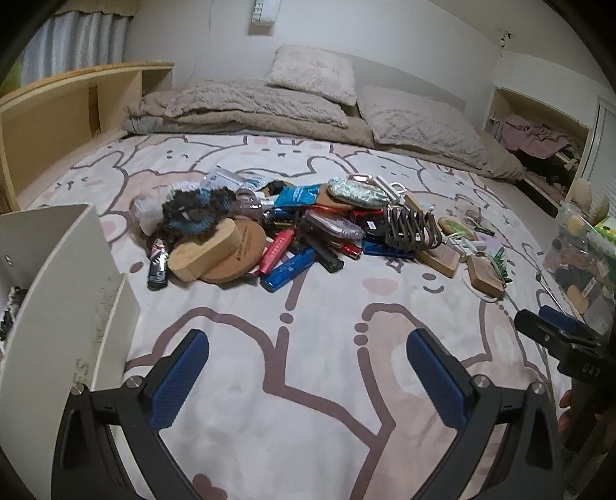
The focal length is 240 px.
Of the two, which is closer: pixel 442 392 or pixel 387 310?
pixel 442 392

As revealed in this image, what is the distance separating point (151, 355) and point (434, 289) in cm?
33.2

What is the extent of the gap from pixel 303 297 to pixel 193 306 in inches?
4.57

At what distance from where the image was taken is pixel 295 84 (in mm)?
733

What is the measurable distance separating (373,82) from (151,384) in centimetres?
139.3

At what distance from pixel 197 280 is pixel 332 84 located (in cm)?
93.5

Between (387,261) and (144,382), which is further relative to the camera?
(387,261)

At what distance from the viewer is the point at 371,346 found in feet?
0.696

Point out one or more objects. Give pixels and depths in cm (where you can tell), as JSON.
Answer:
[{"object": "red lighter", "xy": [275, 252], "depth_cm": 28.4}, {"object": "blue lighter", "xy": [289, 269], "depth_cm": 27.0}, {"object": "folded beige blanket", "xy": [239, 115], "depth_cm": 65.7}, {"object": "white open container", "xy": [66, 292]}]

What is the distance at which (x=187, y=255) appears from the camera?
237mm

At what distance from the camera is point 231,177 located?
0.347 metres

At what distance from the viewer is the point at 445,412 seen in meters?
0.063

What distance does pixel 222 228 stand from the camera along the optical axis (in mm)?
254

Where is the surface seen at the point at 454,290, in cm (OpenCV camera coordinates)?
(21.2, 3.7, 28.6)

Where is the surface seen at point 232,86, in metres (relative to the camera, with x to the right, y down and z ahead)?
(-0.264, -0.641, 0.646)

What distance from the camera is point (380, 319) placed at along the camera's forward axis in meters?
0.238

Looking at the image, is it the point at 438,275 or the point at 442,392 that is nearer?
the point at 442,392

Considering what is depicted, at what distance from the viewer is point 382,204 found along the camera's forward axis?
14.41 inches
